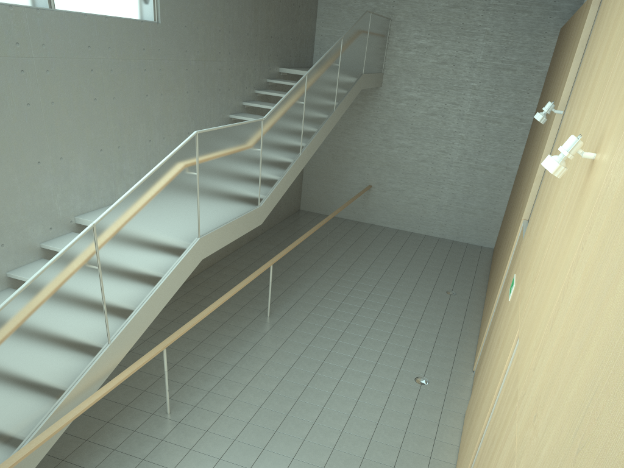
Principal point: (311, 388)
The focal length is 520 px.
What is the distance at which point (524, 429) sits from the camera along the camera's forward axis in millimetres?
2273

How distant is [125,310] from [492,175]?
9.27 m

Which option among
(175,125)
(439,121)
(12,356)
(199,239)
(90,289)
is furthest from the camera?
(439,121)

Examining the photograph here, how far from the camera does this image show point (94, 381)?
4.38 meters

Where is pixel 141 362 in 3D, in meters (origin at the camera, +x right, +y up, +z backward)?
(-1.58, 0.25, -4.78)

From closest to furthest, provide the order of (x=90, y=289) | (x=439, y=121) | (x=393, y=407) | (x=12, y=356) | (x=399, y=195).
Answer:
(x=12, y=356), (x=90, y=289), (x=393, y=407), (x=439, y=121), (x=399, y=195)

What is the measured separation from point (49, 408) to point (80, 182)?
305cm

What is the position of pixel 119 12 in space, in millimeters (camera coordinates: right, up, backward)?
(-2103, 4105, -5644)

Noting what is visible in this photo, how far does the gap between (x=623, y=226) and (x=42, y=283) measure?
345 cm

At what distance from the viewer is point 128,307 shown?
15.0ft

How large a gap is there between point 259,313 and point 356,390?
2.29 meters

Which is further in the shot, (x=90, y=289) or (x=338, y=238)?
(x=338, y=238)

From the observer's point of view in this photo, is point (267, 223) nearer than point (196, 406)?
No

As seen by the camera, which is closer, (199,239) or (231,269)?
(199,239)

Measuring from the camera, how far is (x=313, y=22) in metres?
10.5

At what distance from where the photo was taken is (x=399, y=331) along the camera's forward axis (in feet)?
25.4

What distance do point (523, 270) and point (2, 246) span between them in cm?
478

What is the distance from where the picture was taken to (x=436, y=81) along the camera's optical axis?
34.4 ft

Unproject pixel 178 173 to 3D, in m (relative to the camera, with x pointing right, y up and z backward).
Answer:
(-1.23, 1.98, -4.76)

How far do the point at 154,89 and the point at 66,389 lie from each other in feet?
14.6

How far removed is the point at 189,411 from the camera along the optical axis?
5.64 m

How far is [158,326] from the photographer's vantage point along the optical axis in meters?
7.13

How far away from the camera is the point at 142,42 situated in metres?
6.06
